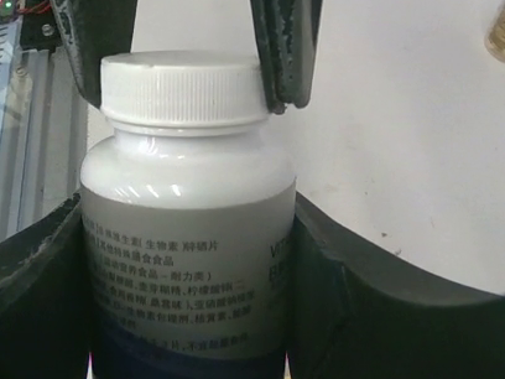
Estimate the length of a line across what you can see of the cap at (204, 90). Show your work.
Actual span ≈ 3.4 cm
Opposite edges: (102, 95), (262, 88)
Span in pixels = √((262 - 102)² + (95 - 88)²) = 160 px
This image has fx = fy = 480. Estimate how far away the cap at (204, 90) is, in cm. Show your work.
Distance from the camera = focal length × actual span / span in pixels = 480 × 3.4 / 160 = 10.2 cm
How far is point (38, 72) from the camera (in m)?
0.510
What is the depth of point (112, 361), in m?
0.106
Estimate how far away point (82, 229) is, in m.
0.111
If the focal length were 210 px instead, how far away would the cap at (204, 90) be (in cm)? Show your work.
Distance from the camera = focal length × actual span / span in pixels = 210 × 3.4 / 160 = 4.5 cm
